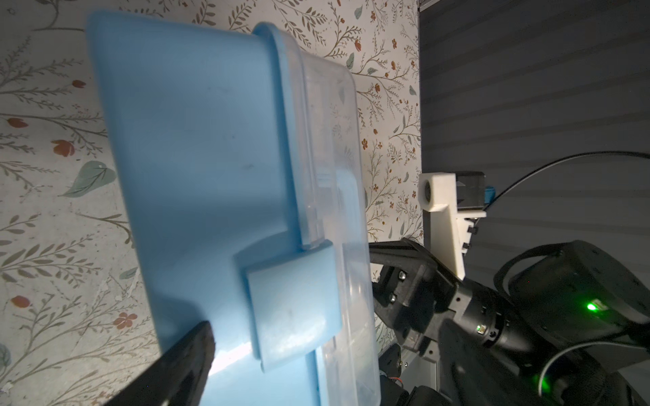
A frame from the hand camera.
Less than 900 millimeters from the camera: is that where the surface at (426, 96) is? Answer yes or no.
yes
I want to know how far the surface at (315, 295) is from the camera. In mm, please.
114 millimeters
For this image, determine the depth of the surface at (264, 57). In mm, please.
103 millimeters
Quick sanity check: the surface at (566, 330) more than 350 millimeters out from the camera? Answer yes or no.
no
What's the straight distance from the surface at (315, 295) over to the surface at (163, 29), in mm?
121 millimeters
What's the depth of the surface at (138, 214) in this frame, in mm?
80 millimeters
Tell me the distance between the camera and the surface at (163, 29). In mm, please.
85 millimeters
